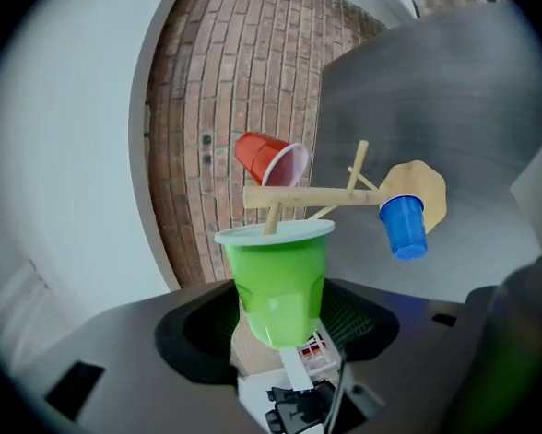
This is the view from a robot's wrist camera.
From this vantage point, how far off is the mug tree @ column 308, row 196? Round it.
I'd say 0.14 meters.
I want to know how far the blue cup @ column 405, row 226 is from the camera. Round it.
It's roughly 0.14 meters from the lens.
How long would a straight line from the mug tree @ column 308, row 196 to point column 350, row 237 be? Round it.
0.36 meters
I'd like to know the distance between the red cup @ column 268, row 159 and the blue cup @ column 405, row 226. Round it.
0.19 meters or so.
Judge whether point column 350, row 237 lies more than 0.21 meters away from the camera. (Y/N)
Y
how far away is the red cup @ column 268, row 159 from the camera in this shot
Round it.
0.13 meters or so.
